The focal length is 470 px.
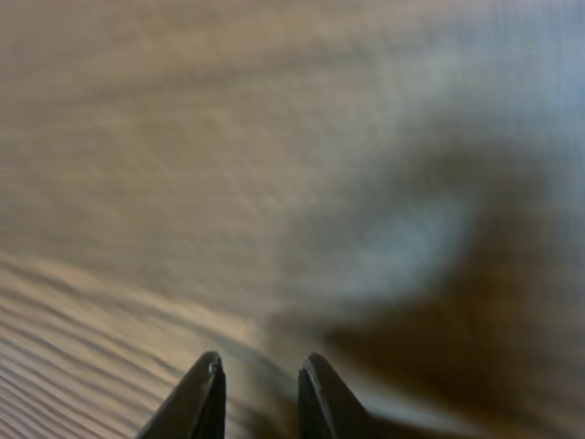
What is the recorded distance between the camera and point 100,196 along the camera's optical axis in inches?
5.64

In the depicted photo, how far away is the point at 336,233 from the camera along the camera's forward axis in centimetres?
11.5

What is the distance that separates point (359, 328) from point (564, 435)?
45 millimetres

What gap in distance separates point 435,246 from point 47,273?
0.125m

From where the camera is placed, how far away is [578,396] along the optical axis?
0.097m

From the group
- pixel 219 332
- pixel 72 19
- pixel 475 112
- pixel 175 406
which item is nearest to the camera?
pixel 175 406

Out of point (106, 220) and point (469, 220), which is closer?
point (469, 220)

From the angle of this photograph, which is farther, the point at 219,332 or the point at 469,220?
the point at 219,332

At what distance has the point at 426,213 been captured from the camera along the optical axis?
0.107 meters

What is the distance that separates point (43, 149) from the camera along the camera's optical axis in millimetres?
153

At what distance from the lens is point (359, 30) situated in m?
0.112

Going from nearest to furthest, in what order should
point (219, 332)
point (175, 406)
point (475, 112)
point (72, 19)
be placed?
point (175, 406), point (475, 112), point (219, 332), point (72, 19)

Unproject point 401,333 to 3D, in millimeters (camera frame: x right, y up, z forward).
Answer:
(25, -26, 109)

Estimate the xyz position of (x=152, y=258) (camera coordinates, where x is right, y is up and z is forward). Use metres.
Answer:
(-0.042, -0.012, 0.136)

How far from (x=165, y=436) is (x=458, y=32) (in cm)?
9.8

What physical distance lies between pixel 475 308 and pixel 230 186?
67 millimetres

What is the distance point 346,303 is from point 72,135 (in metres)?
0.104

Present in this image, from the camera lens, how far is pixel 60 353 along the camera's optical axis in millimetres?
150

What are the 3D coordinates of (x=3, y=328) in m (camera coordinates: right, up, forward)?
(-0.105, -0.040, 0.161)

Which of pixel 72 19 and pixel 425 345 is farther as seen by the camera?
pixel 72 19

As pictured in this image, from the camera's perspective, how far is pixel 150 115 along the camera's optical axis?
13.6 centimetres

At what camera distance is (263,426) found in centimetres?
12.3

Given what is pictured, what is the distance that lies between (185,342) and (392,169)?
0.245 ft
